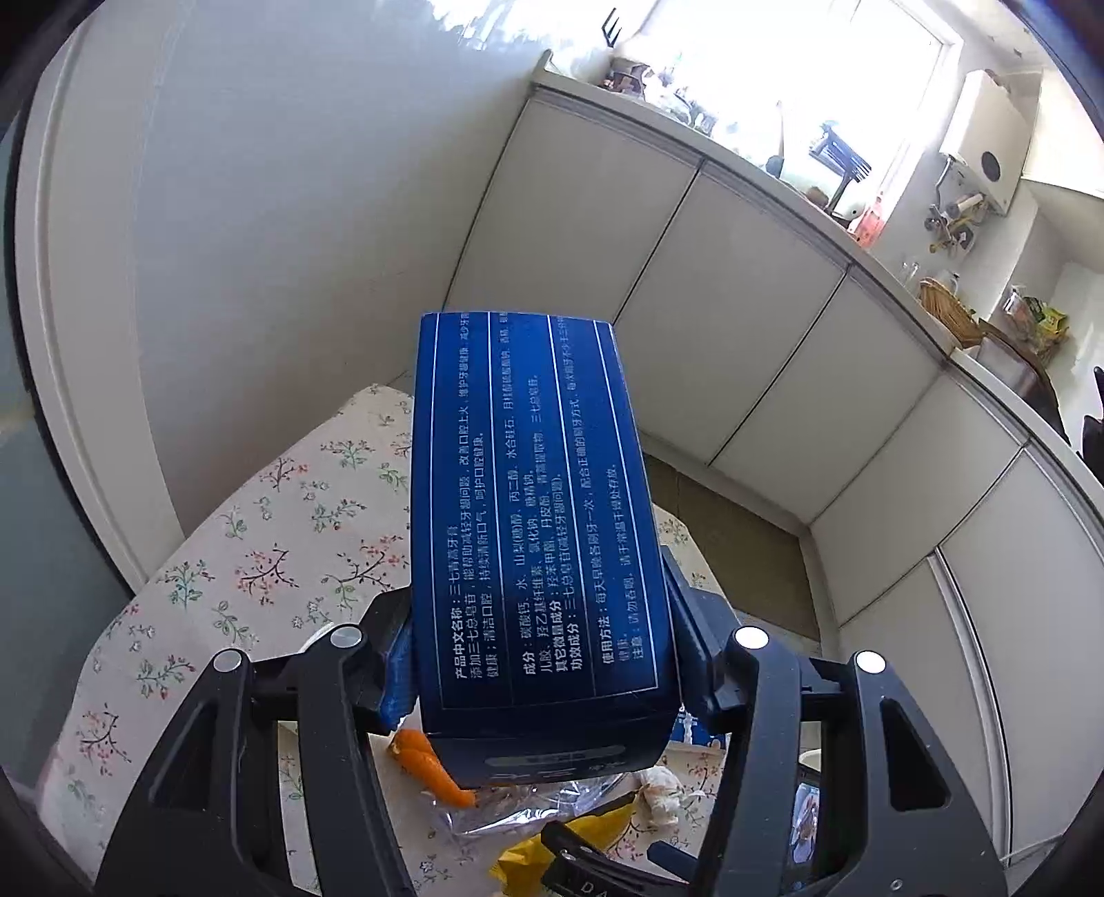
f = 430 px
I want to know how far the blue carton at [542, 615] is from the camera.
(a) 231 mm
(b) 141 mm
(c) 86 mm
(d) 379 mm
(c) 86 mm
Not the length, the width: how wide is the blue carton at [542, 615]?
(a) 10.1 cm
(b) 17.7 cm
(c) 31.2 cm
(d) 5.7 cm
(d) 5.7 cm
